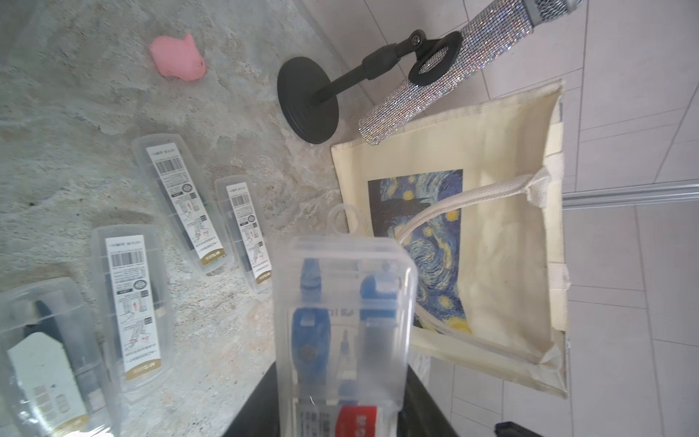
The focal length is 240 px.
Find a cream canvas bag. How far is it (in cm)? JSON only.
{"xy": [489, 187], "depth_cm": 23.4}
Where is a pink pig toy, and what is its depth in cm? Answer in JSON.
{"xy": [178, 58], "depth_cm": 22.7}
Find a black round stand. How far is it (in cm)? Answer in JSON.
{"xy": [311, 117], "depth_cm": 35.7}
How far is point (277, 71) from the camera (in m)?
0.332
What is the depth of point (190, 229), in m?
0.234
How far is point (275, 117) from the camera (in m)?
0.326
